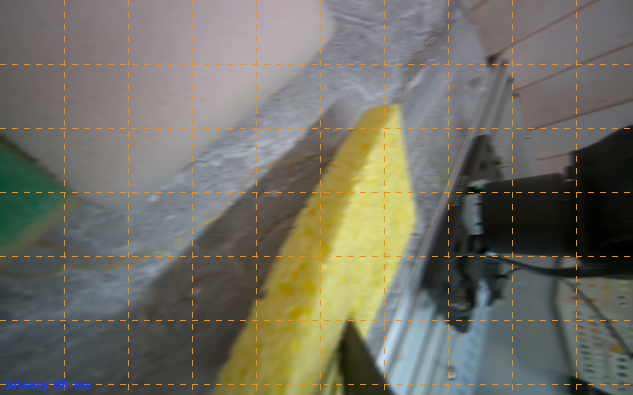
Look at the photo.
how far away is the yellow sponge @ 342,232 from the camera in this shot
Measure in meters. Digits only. 0.070
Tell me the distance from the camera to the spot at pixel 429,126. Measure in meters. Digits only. 0.195
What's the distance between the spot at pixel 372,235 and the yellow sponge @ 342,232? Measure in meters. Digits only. 0.028
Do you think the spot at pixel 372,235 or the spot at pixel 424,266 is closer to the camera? spot at pixel 372,235
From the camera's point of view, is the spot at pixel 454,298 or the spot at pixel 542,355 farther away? spot at pixel 542,355
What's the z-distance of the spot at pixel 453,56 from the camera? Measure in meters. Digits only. 0.240
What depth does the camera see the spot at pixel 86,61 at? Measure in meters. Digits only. 0.050
